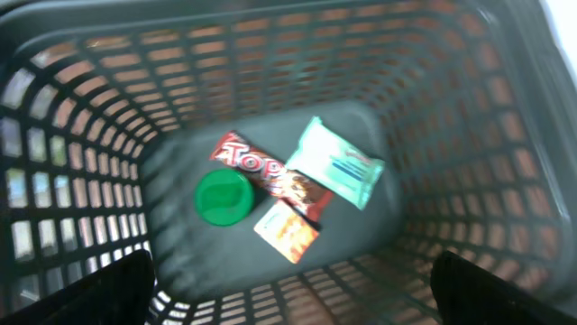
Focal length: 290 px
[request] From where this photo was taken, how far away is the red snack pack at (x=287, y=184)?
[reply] 414 millimeters
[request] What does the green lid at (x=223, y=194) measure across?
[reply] 64 millimeters
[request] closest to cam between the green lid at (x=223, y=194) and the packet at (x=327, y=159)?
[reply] the green lid
